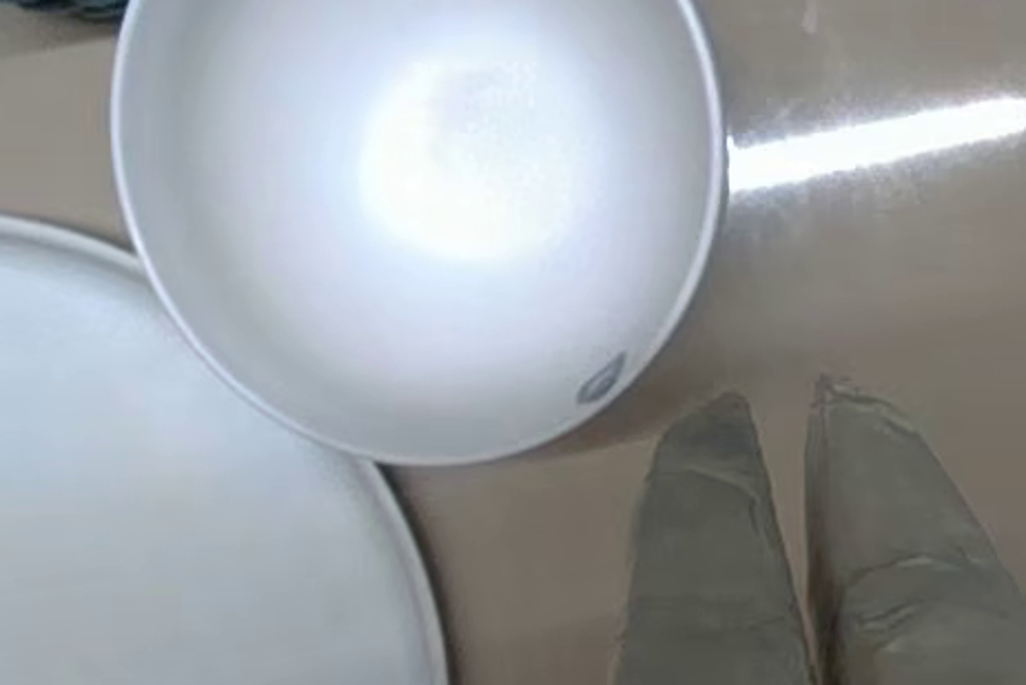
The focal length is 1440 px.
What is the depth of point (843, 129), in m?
0.362
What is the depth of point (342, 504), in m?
0.366
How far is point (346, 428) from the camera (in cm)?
29.0
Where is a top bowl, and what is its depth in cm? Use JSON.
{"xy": [417, 131], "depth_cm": 31.6}
